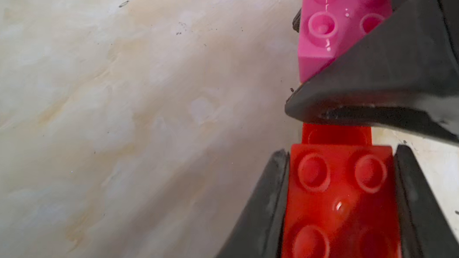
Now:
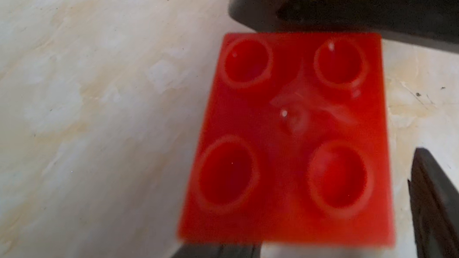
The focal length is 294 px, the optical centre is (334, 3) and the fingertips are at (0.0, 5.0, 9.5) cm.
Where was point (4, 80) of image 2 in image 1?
[68, 104]
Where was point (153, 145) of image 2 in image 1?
[193, 168]
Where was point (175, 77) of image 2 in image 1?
[211, 112]
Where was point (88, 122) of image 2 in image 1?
[139, 144]
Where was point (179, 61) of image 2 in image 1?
[215, 99]
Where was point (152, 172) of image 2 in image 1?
[192, 190]
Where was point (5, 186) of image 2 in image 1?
[71, 194]
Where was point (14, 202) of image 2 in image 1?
[79, 208]
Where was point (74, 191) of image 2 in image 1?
[128, 202]
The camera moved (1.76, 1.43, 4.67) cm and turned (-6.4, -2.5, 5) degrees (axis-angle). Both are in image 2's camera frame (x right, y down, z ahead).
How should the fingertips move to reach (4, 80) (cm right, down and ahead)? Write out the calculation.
Same point in image 1: (68, 104)
Lens distortion: small
With the camera's turn undone = (68, 104) rotated by (6.4, 2.5, -5) degrees = (107, 86)
Disparity in x = 107 − 4 = 103 px
Pixels from centre = 107 − 334 = -227 px
Depth = (focal length × move right − pixels from centre × move ahead) / disparity = (294 × 1.76 − (-227) × 4.67) / 103 = (517.44 − (-1060.09)) / 103 = 1577.53 / 103 = 15.3 cm
Right of the camera ≈ -17.2 cm
Down from the camera ≈ 3.8 cm
From the fingertips = (right, down, depth) − fingertips = (-17.2, 3.8, 15.3) − (0.0, 5.0, 9.5) = (-17.2, -1.2, 5.8) cm
Is that point where the fingertips would close? no
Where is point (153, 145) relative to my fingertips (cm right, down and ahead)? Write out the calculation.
Same point in image 1: (193, 168)
Lens distortion: small
With the camera's turn undone = (193, 168) rotated by (6.4, 2.5, -5) degrees = (228, 135)
Disparity in x = 228 − 153 = 75 px
Pixels from centre = 228 − 334 = -106 px
Depth = (focal length × move right − pixels from centre × move ahead) / disparity = (294 × 1.76 − (-106) × 4.67) / 75 = (517.44 − (-495.02)) / 75 = 1012.46 / 75 = 13.5 cm
Right of the camera ≈ -8.3 cm
Down from the camera ≈ 6.1 cm
From the fingertips = (right, down, depth) − fingertips = (-8.3, 6.1, 13.5) − (0.0, 5.0, 9.5) = (-8.3, 1.1, 4.0) cm
Is that point where the fingertips would close? no
